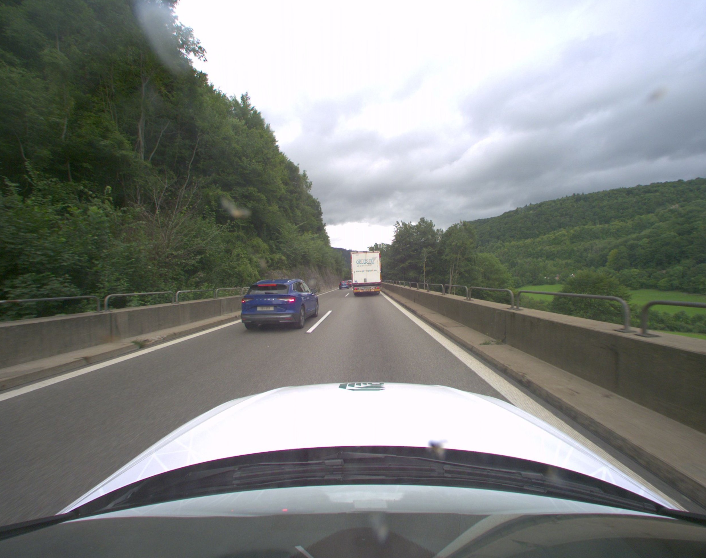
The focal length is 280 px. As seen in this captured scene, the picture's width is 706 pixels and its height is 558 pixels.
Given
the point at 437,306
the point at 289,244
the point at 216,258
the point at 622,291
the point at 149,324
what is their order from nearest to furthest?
1. the point at 149,324
2. the point at 437,306
3. the point at 216,258
4. the point at 289,244
5. the point at 622,291

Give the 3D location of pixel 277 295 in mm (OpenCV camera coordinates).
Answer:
(-1986, 416, 7342)

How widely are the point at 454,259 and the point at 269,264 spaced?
5517cm

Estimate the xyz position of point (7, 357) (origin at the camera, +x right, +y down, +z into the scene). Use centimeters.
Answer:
(-576, 130, 472)

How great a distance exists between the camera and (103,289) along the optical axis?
941 centimetres

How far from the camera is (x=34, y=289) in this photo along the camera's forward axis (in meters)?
8.07

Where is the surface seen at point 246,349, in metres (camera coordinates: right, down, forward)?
(-2.49, 1.61, 6.47)

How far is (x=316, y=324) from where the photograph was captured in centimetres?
958

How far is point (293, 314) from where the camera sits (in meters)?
7.90

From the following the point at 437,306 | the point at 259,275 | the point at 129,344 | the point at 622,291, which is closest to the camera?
the point at 129,344

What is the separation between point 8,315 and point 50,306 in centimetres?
135

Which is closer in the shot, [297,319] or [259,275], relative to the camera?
[297,319]

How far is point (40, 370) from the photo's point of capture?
4599mm

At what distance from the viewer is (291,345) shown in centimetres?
651

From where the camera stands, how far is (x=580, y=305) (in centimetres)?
6751

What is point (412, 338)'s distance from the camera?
6919 millimetres

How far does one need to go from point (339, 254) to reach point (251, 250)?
183 ft

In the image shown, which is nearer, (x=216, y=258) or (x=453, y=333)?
(x=453, y=333)

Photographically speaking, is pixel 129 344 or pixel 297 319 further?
pixel 297 319

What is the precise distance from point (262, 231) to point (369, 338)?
1007 inches

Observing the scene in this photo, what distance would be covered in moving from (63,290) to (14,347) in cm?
480

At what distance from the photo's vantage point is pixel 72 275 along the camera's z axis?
412 inches

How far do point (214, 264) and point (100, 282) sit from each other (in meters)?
9.82
